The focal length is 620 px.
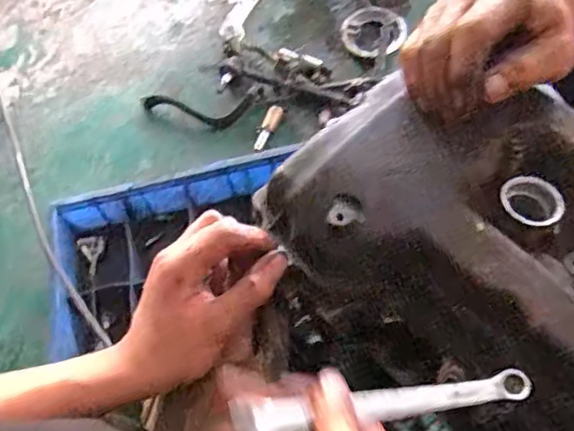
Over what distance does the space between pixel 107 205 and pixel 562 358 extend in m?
0.81

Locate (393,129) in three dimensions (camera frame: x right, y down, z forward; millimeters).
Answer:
(67, -54, 392)

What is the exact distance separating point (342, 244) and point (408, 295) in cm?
5.1

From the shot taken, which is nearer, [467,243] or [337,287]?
[467,243]

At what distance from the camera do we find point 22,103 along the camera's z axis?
1235mm

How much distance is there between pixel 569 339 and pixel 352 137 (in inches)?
6.80

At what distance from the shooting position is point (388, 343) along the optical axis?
0.39m

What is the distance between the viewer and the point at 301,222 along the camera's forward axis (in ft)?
1.28

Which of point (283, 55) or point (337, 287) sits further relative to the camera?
point (283, 55)

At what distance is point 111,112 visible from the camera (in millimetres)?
1222

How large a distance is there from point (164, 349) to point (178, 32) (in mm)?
1022

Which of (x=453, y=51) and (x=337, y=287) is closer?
(x=453, y=51)

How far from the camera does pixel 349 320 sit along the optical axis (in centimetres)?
39.6

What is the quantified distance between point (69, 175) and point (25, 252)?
0.518 ft

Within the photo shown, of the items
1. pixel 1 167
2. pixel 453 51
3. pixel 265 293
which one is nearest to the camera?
pixel 453 51

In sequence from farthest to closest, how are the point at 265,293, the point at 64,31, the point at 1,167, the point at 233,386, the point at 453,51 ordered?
the point at 64,31 > the point at 1,167 > the point at 265,293 > the point at 453,51 > the point at 233,386

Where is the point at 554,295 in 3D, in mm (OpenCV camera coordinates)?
(144, 43, 334)

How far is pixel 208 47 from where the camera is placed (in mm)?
1246

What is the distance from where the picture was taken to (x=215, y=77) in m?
1.20

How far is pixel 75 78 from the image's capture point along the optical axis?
1.26 metres

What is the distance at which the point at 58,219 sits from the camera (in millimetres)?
990

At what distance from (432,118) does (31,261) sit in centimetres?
90.0

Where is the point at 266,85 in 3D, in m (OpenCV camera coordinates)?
(-0.039, -0.243, 1.172)
